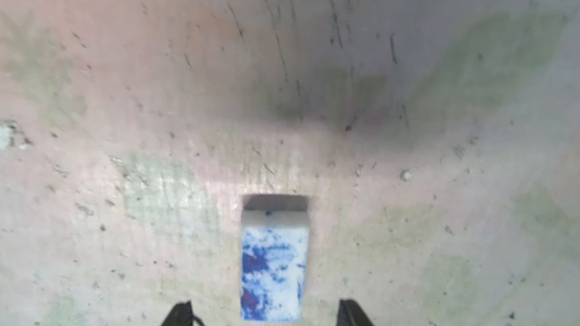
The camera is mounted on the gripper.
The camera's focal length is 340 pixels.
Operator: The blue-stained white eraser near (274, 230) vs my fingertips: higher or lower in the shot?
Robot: Higher
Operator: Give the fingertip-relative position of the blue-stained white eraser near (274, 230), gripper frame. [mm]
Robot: Right by 6 mm, up by 0 mm and forward by 30 mm
